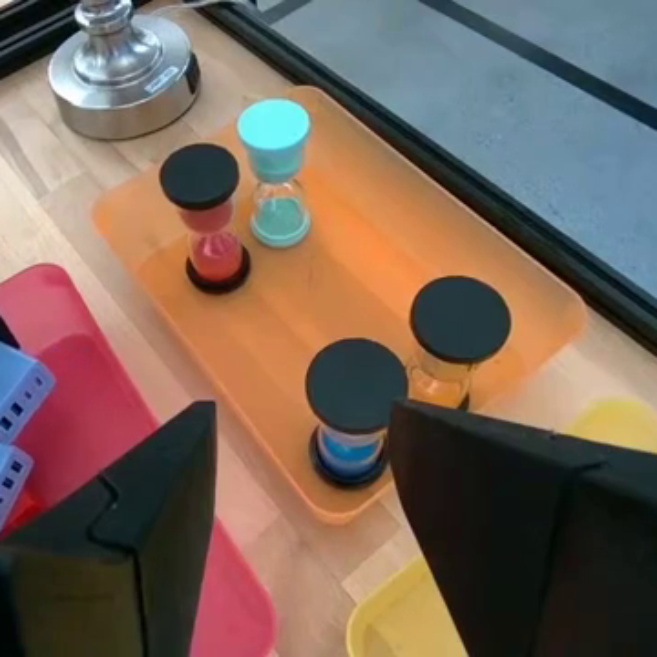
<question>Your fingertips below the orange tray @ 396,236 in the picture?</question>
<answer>Yes</answer>
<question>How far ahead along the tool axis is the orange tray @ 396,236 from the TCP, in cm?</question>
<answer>33.3 centimeters</answer>
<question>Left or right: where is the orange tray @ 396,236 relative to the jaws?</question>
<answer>Right</answer>
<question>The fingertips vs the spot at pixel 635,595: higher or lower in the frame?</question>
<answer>Higher</answer>
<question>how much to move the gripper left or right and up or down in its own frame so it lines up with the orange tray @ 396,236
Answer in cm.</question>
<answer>9.2 centimeters right, 3.4 centimeters down</answer>
